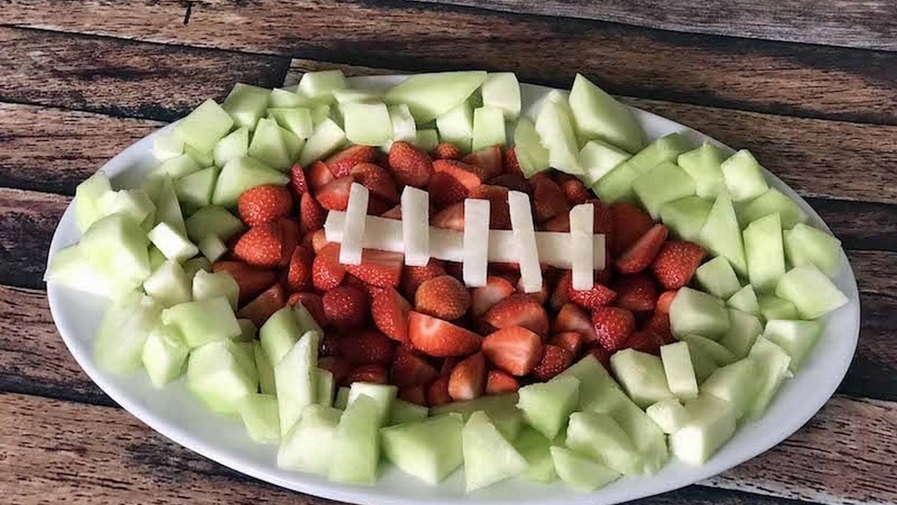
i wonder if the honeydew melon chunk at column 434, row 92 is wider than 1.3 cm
yes
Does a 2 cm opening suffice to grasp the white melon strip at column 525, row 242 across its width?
yes
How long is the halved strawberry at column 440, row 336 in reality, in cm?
3.4 cm
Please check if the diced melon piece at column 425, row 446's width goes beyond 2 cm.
yes
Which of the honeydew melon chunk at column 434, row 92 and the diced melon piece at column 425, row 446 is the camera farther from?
the honeydew melon chunk
